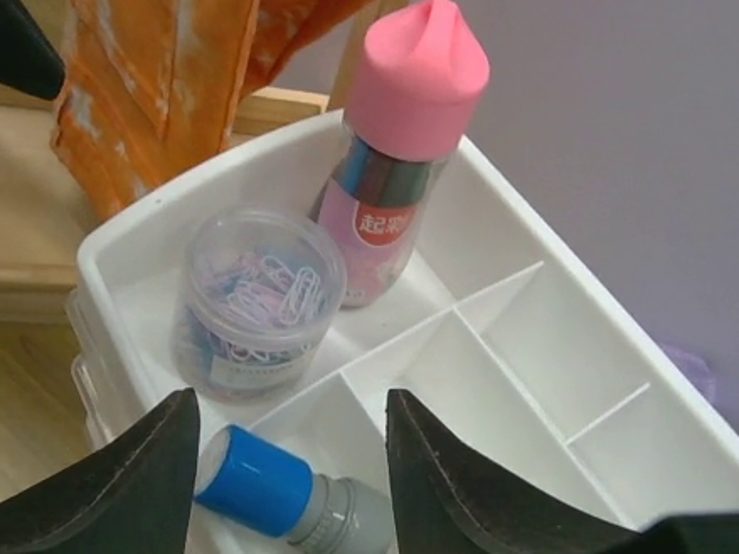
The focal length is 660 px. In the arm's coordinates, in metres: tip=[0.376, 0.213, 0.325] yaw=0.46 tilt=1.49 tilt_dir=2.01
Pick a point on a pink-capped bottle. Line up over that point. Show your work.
Pink-capped bottle: at (423, 66)
Going straight down, the gripper lands at: (242, 507)
Error right in the picture ≈ 0.035 m
Error up in the picture ≈ 0.107 m
Picture right, in the arm's axes = (cos(yaw), sin(yaw)) = (cos(0.46), sin(0.46)) = (0.896, 0.444)
Picture up, in the arm's axes = (-sin(yaw), cos(yaw)) = (-0.444, 0.896)
Move = error right × picture right + error up × picture up = 0.035 × (0.896, 0.444) + 0.107 × (-0.444, 0.896) = (-0.016, 0.111) m
Goal = tip + move = (0.376, 0.213) + (-0.016, 0.111) = (0.360, 0.324) m
Length of the move = √((-0.016)² + 0.111²) = 0.112 m
Lined up already (within 0.02 m)? 0.112 ≥ 0.02, so no
